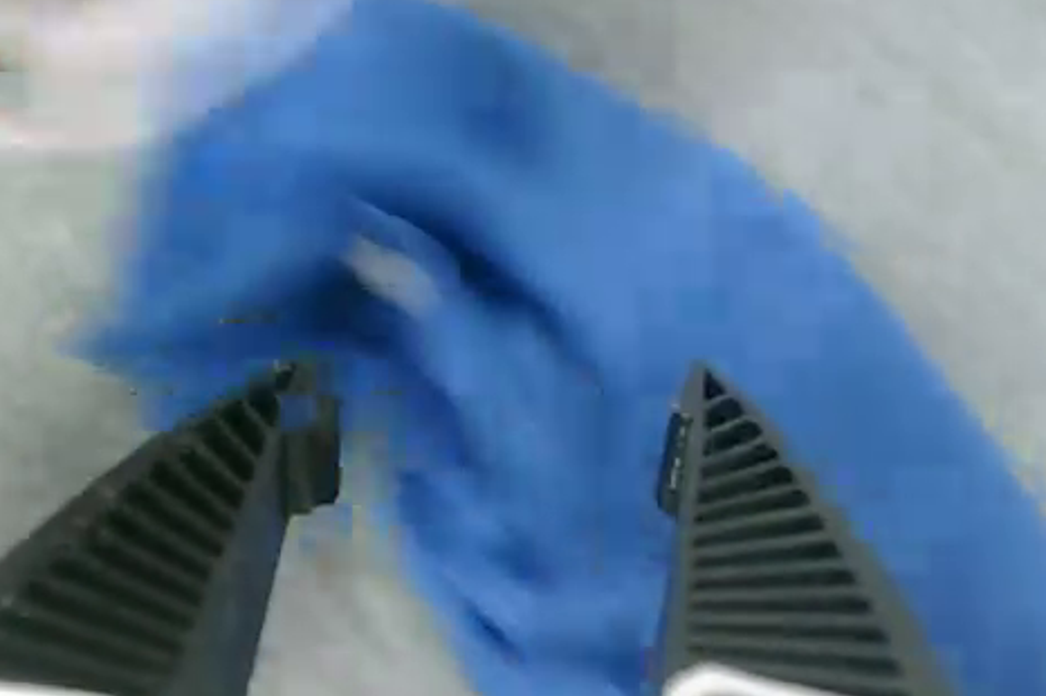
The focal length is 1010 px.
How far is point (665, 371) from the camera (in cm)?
24.9
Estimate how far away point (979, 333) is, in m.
0.262
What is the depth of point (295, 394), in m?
0.124
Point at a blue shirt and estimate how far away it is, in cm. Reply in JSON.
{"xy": [569, 286], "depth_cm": 24.8}
